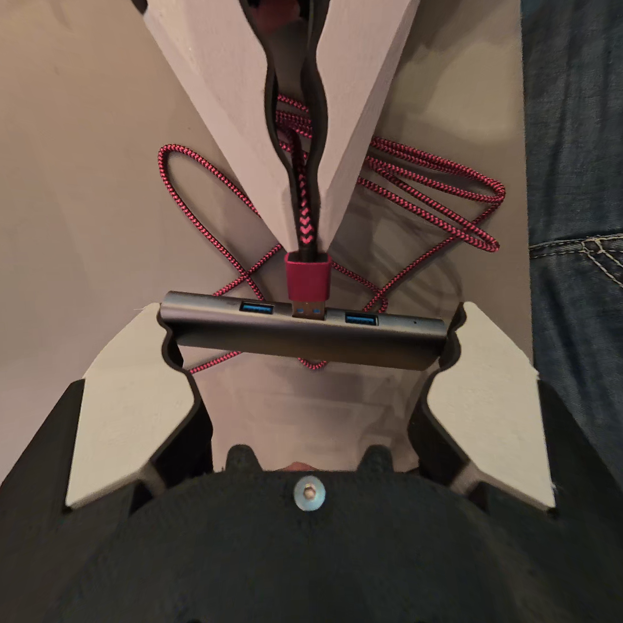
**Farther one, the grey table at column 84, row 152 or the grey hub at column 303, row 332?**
The grey table is further away.

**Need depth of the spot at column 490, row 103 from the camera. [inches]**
Depth: 6.2 inches.

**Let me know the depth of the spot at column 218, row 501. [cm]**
It's roughly 4.8 centimeters from the lens.

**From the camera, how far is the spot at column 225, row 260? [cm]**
The depth is 16.9 centimeters.

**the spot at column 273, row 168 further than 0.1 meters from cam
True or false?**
False.

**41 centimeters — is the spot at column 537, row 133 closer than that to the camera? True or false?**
True.

